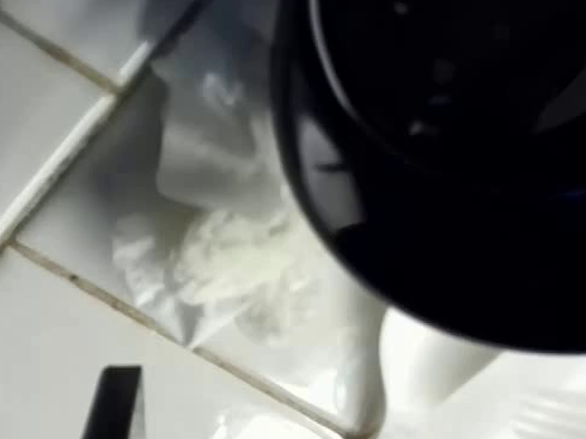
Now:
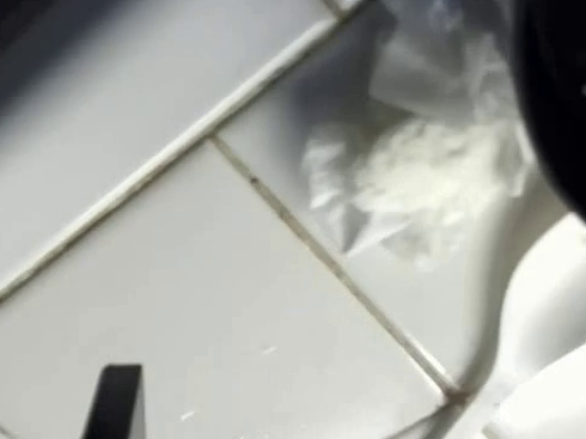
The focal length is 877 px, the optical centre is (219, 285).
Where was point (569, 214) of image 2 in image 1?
hidden
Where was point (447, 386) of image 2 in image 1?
[346, 431]
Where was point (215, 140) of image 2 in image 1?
[16, 246]
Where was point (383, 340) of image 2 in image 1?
[264, 403]
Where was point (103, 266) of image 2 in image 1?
out of view
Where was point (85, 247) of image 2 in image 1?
out of view
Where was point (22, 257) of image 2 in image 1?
out of view
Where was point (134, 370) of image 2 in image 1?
on the gripper
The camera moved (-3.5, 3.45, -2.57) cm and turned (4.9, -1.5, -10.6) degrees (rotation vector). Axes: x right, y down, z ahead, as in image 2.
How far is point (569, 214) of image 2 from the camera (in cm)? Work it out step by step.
In image 1: hidden, so can't triangulate
Estimated depth ≈ 20.5 cm
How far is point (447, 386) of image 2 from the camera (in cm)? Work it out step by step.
In image 1: (346, 431)
Lens distortion: small
With the camera's turn undone = (346, 431) rotated by (-4.9, 1.5, 10.6) degrees = (335, 533)
Disparity in y = 533 - 386 = 147 px
Pixels from centre = 533 - 285 = 248 px
Depth = (focal length * move down - pixels from centre * move ahead) / disparity = (877 * 3.45 - 248 * (-2.57)) / 147 = (3025.65 - (-637.36)) / 147 = 3663.01 / 147 = 24.9 cm
